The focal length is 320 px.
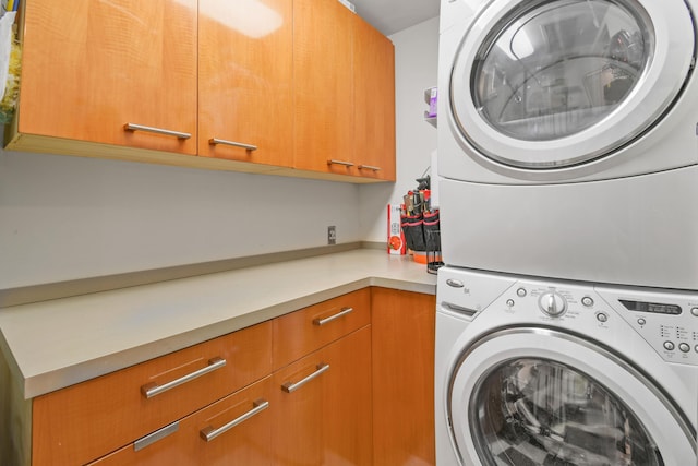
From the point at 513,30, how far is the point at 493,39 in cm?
5

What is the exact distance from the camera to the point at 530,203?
86 cm

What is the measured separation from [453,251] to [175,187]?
3.70ft

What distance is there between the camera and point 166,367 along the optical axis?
0.71 m

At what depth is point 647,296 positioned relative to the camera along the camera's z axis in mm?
721

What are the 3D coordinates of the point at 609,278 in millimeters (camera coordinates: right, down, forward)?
(633, 112, 774)

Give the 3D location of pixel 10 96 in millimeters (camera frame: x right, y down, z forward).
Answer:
(-825, -332, 774)

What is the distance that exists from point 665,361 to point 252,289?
3.67 ft

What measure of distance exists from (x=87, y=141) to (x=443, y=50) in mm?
1072

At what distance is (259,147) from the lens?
4.12 ft

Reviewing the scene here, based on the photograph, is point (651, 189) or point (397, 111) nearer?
point (651, 189)

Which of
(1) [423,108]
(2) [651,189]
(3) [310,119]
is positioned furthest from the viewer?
(1) [423,108]

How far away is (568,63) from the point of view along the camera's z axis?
33.3 inches

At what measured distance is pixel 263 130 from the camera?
4.16 feet

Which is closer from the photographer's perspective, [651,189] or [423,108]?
[651,189]

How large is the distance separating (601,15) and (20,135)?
1478 millimetres

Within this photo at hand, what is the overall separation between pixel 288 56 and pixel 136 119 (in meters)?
0.71

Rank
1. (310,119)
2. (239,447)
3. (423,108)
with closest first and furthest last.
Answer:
1. (239,447)
2. (310,119)
3. (423,108)

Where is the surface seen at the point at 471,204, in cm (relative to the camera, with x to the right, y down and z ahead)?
(37, -9, 96)

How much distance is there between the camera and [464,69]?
947 millimetres

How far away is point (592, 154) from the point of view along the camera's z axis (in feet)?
2.51

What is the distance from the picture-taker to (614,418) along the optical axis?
0.78 metres

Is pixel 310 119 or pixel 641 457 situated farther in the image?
pixel 310 119
